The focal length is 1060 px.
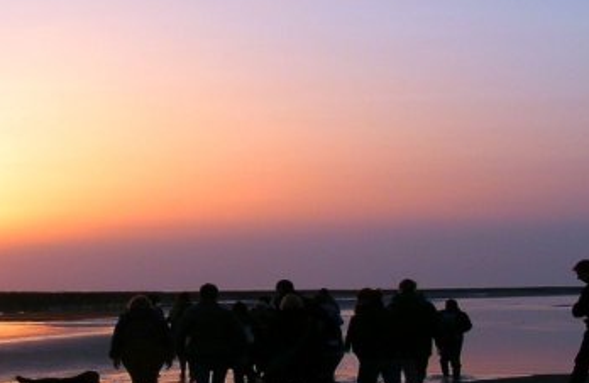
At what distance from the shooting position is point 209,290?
15.0 meters

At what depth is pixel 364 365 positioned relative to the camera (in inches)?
558

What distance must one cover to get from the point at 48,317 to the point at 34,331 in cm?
2613

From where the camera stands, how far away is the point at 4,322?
220ft

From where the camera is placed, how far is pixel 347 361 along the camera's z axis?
29.5 metres

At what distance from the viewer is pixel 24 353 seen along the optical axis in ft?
107

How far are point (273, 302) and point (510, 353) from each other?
44.2 feet

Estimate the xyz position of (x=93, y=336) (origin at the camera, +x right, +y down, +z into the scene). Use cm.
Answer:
(-862, 624, 4489)

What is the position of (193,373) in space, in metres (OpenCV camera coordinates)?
(-1.49, 2.71, 15.62)

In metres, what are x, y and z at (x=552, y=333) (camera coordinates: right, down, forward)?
(10.42, 5.82, 44.89)

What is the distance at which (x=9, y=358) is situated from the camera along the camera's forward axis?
30.6 m

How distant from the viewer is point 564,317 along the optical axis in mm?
66798

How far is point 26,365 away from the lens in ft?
91.2

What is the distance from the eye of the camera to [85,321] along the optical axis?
225 ft
